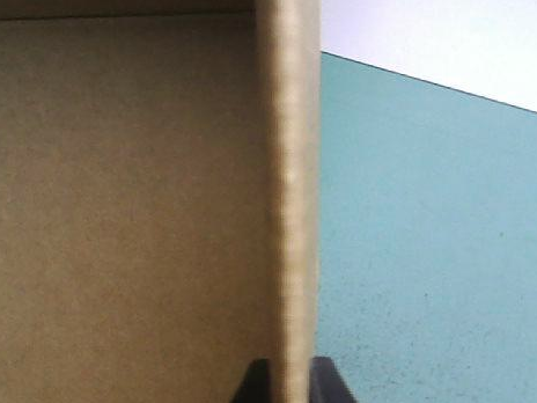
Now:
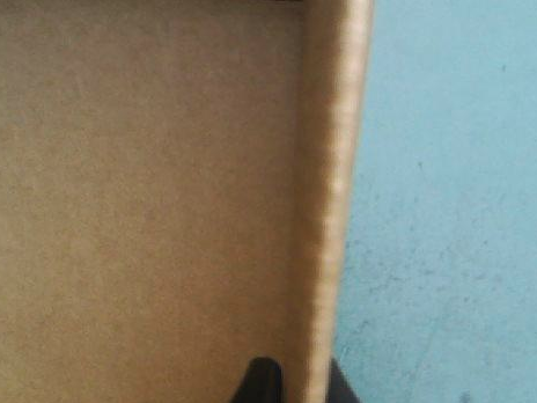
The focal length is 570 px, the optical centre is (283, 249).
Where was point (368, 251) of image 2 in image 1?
[360, 347]
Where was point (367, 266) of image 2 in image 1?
[358, 359]
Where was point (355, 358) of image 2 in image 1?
out of view
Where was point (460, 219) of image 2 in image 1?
[436, 334]
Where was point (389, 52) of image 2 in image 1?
[396, 200]
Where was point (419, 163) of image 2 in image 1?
[409, 286]
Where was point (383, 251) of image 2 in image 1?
[372, 349]
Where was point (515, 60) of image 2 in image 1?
[492, 222]
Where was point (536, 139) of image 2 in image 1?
[502, 283]
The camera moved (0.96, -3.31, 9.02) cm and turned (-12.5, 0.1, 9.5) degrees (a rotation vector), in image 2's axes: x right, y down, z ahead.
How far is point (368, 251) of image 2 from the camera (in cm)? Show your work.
Match in image 1: (360, 347)
Lens distortion: small
Without the rotation = (360, 347) rotated by (12.5, -0.1, -9.5) degrees = (363, 208)
Shift in y = 208 - 251 = -43 px
Pixels from centre = 208 - 249 = -41 px
Depth = (focal length · move down - pixels from centre · move ahead) / shift = (570 · (-3.31) - (-41) · 9.02) / (-43) = (-1886.7 - (-369.82)) / (-43) = -1516.88 / (-43) = 35.3 cm
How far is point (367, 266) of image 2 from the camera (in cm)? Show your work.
Match in image 1: (358, 359)
Lens distortion: small
Without the rotation = (358, 359) rotated by (12.5, -0.1, -9.5) degrees = (362, 220)
Shift in y = 220 - 266 = -46 px
Pixels from centre = 220 - 249 = -29 px
Depth = (focal length · move down - pixels from centre · move ahead) / shift = (570 · (-3.31) - (-29) · 9.02) / (-46) = (-1886.7 - (-261.58)) / (-46) = -1625.12 / (-46) = 35.3 cm
